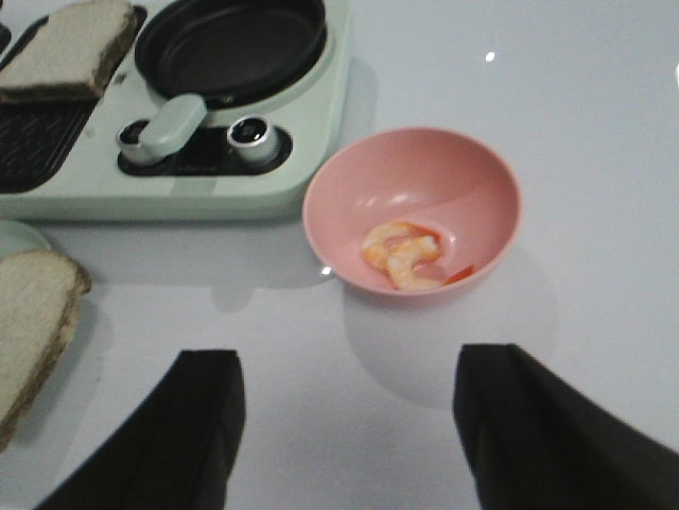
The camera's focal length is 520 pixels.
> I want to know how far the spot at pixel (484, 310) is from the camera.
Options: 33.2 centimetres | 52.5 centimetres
33.2 centimetres
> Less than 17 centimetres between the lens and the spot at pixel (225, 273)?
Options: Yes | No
No
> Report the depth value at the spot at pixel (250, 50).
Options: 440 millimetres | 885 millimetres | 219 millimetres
440 millimetres
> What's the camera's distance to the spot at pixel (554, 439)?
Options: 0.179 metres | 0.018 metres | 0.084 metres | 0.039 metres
0.084 metres
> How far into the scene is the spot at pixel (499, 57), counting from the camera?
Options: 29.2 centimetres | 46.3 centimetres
46.3 centimetres
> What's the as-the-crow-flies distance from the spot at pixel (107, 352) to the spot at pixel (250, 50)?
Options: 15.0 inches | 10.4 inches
10.4 inches
